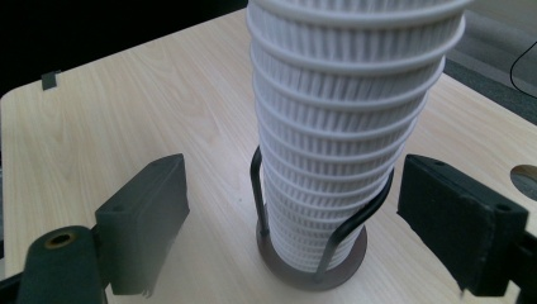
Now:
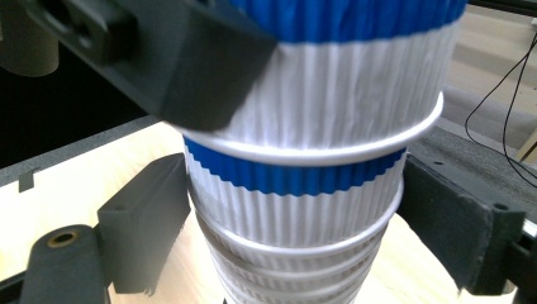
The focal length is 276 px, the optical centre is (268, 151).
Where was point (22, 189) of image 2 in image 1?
[45, 87]
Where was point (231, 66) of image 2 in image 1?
moved
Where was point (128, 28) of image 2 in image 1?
moved
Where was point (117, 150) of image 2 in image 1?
[137, 55]
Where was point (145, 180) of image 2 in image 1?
on the gripper
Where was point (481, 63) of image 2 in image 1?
out of view
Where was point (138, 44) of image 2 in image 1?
moved
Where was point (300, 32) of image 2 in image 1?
moved
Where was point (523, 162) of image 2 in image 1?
out of view
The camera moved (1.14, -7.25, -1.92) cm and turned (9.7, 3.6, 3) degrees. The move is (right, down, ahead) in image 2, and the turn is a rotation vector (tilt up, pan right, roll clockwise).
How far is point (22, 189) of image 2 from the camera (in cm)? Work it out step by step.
Match in image 1: (45, 87)
Lens distortion: small
Without the rotation = (45, 87) rotated by (-9.7, -3.6, -3) degrees = (18, 145)
Disparity in y = 145 - 189 = -44 px
Pixels from centre = 145 - 151 = -6 px
Depth = (focal length × move down - pixels from centre × move ahead) / disparity = (276 × (-7.25) - (-6) × (-1.92)) / (-44) = (-2001 - 11.52) / (-44) = -2012.52 / (-44) = 45.7 cm
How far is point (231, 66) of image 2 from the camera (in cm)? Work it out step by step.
Match in image 1: it moved, so can't triangulate
Depth by eye ≈ 4.5 cm
